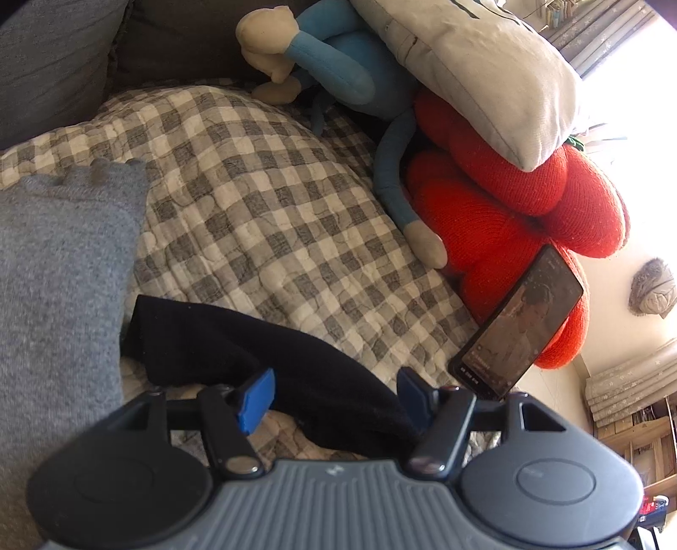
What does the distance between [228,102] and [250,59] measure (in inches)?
2.50

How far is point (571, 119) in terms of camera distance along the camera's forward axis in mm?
212

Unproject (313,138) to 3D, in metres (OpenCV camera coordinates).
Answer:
(-0.020, -0.158, 0.285)

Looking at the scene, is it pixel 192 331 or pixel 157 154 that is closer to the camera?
pixel 192 331

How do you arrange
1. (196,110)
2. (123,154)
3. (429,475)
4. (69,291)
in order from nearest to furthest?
(429,475) → (69,291) → (123,154) → (196,110)

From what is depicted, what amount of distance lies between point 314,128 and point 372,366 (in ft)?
0.853

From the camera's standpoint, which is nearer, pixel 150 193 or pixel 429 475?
pixel 429 475

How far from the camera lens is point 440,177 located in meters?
0.342

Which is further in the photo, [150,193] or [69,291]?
[150,193]

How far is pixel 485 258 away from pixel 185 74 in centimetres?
38.1

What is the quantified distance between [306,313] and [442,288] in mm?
163

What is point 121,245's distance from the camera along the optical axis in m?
0.099

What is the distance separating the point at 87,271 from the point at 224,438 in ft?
0.240

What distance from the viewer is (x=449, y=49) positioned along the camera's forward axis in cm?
18.9

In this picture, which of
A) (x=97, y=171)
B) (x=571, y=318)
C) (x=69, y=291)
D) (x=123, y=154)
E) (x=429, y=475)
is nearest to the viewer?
(x=429, y=475)

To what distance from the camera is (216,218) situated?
7.98 inches

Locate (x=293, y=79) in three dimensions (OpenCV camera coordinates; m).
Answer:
(-0.048, -0.254, 0.302)

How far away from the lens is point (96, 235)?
90 mm

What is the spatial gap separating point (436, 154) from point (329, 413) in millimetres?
360

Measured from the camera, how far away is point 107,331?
8.5 centimetres

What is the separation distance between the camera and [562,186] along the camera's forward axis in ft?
0.799

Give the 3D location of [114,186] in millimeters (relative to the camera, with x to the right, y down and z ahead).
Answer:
(-92, -47, 103)

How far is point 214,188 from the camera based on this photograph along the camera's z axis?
20.4 centimetres
